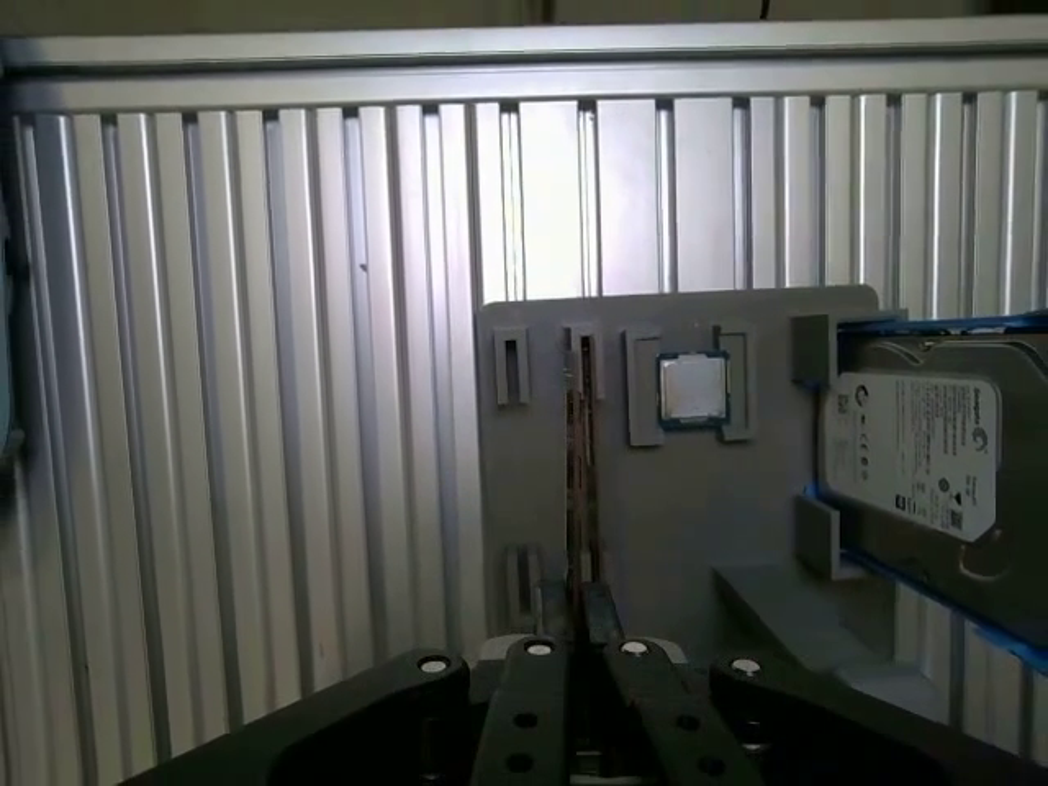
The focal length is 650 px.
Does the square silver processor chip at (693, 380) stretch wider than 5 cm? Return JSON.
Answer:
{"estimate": false}
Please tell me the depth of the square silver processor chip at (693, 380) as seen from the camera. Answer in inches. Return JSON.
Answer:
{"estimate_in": 12.3}
